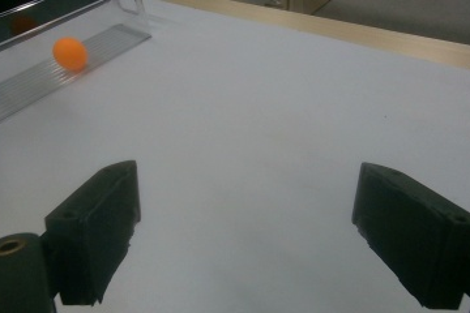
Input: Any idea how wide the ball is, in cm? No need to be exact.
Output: 4
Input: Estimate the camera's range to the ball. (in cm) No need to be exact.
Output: 36
